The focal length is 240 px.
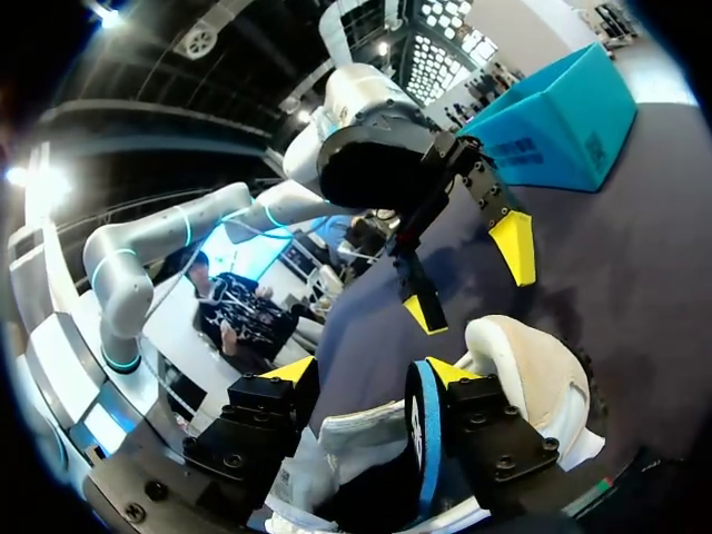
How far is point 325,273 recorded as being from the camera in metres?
4.019

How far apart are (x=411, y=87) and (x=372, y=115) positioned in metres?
7.300

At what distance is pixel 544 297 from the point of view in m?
0.185

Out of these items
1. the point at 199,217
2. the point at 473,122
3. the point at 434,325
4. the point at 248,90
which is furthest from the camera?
the point at 248,90

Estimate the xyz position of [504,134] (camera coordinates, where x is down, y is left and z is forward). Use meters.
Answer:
(-0.217, -0.206, 0.273)

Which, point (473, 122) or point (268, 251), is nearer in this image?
point (473, 122)

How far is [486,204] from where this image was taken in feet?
0.395

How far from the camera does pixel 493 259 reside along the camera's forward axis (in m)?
0.299

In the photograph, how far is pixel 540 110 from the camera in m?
0.168

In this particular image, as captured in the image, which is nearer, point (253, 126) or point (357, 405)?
point (357, 405)

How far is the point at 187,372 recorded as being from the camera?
1.856m

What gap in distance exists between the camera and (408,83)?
5093mm

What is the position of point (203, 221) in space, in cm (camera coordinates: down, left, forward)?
(-12.3, 40.0, 44.2)

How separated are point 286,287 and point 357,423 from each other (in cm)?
376.5

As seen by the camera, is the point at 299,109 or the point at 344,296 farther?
the point at 299,109

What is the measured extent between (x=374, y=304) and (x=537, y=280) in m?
0.396

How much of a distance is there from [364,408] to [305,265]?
389.8cm

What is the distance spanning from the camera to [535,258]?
22.8cm

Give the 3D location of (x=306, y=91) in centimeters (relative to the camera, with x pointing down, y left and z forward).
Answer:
(-466.6, 167.4, 450.5)

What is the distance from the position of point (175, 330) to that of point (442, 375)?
320.7 cm

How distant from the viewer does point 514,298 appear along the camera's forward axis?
0.725ft

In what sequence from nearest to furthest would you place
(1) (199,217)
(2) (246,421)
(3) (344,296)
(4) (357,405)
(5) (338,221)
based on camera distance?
(2) (246,421)
(4) (357,405)
(1) (199,217)
(3) (344,296)
(5) (338,221)

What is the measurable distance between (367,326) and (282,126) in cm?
675.8
